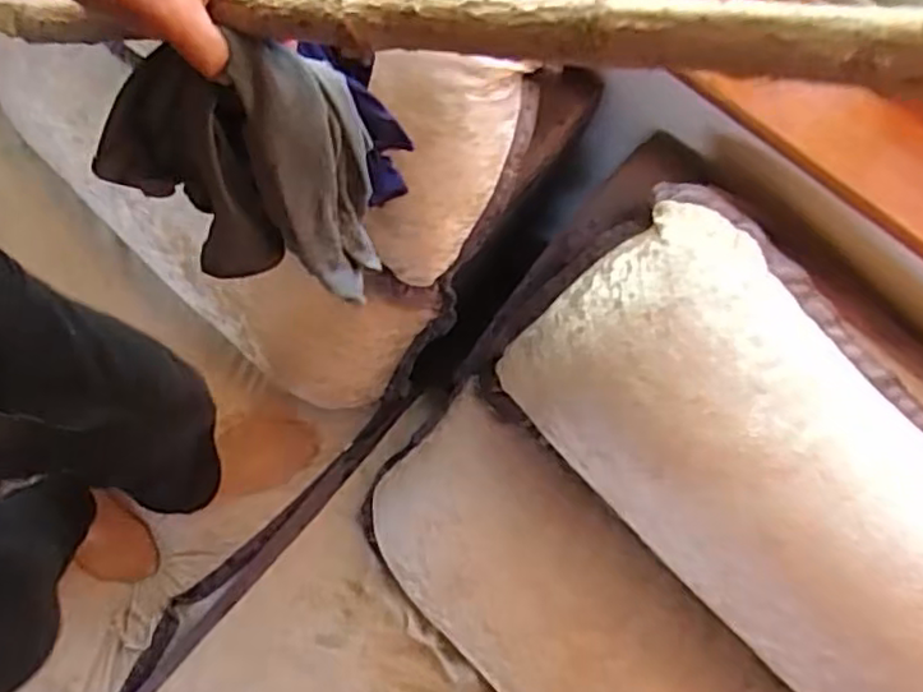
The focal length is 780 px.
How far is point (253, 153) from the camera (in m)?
0.462
